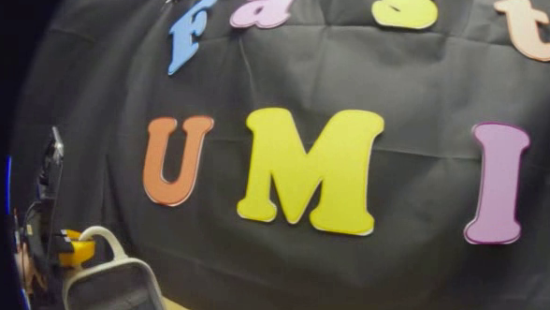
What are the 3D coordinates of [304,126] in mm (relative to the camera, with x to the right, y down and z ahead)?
(73, -82, 783)

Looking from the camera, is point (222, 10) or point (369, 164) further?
point (222, 10)

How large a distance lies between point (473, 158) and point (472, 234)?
0.199 metres

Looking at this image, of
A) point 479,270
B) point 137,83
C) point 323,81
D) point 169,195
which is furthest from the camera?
point 137,83

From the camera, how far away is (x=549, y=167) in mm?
547

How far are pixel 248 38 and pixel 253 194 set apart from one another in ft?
1.877

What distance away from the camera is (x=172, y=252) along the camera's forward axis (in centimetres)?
94.8

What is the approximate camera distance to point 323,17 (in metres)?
0.857

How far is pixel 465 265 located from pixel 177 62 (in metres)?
1.220

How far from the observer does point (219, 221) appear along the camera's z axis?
0.854m

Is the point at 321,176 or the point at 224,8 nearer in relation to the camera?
the point at 321,176

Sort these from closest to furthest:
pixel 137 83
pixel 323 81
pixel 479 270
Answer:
pixel 479 270 < pixel 323 81 < pixel 137 83

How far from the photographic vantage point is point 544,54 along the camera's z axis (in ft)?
1.951

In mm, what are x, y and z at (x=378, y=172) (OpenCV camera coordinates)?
(232, 41, 665)

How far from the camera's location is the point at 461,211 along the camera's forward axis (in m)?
0.571

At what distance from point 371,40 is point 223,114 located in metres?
0.489

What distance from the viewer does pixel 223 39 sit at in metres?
1.024

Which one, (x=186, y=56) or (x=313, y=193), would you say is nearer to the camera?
(x=313, y=193)

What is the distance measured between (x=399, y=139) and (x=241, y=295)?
2.089 ft

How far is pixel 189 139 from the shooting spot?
3.199 ft

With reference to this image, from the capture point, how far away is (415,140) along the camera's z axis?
64.8 cm

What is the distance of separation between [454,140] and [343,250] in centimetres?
38.8

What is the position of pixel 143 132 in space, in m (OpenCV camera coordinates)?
(-0.514, -0.122, 1.120)
